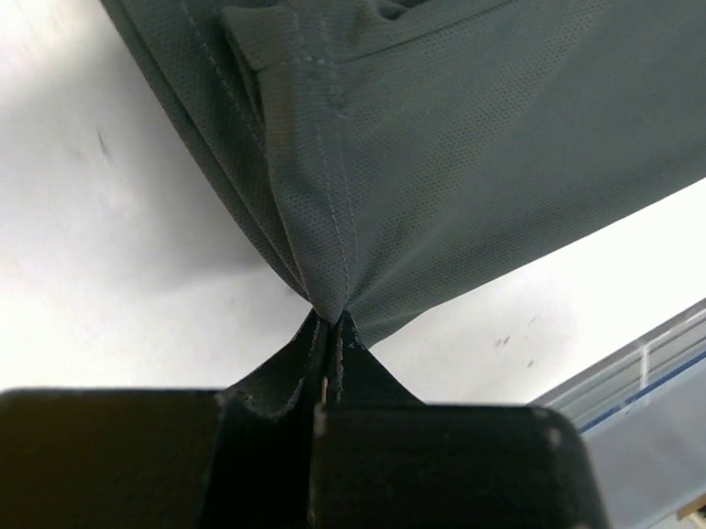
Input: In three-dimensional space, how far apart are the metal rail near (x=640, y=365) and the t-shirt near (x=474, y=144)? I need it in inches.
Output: 10.8
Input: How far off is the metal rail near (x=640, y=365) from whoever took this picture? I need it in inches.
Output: 12.8
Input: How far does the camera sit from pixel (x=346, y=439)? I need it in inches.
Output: 1.2
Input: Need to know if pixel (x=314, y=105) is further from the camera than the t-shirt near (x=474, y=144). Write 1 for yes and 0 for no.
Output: 0
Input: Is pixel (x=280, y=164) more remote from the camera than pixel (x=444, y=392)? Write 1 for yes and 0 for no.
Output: 0
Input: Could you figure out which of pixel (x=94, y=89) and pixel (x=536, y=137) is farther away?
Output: pixel (x=536, y=137)
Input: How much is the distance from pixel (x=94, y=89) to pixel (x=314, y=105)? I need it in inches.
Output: 2.3
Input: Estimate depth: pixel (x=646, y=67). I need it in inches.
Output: 6.6
